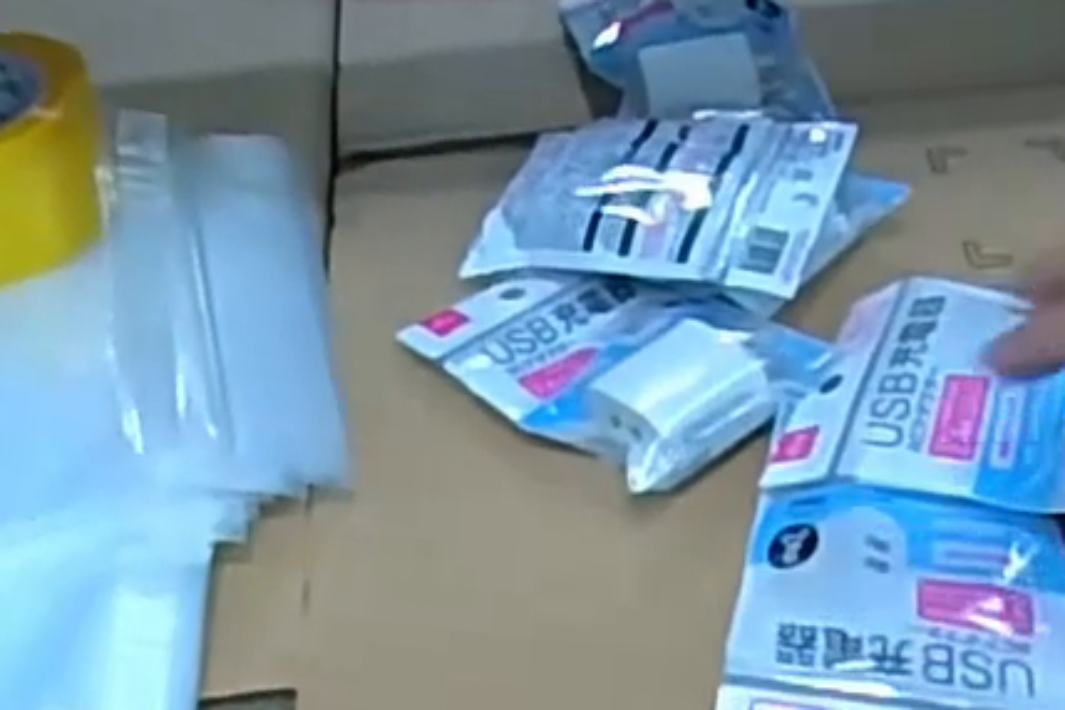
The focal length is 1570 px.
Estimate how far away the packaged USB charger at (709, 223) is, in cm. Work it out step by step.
Edge pixels: (515, 172), (895, 209)
True size ≈ 14.3 cm
Apparent size = √((895 - 515)² + (209 - 172)²) = 382 px
Distance from the camera = focal length × true size / apparent size = 1570 × 14.3 / 382 = 58.8 cm
